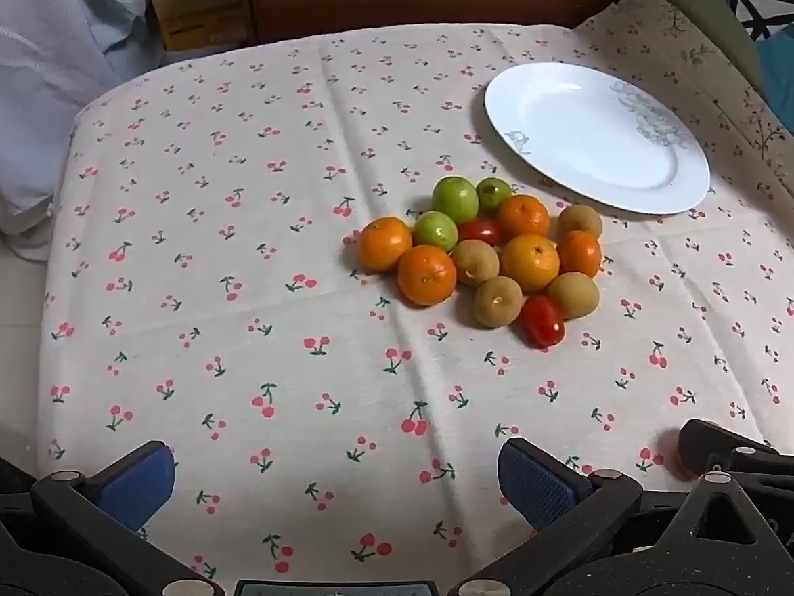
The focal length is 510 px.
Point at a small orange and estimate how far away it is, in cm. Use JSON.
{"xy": [424, 269], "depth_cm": 26.7}
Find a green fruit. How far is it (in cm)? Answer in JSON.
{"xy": [455, 198], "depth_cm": 29.5}
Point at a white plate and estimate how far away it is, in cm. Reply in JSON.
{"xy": [586, 128], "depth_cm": 36.9}
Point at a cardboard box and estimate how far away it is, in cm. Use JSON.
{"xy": [199, 3], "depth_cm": 56.8}
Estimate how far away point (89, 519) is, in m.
0.08
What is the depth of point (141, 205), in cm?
34.2
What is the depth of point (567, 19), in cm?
47.5
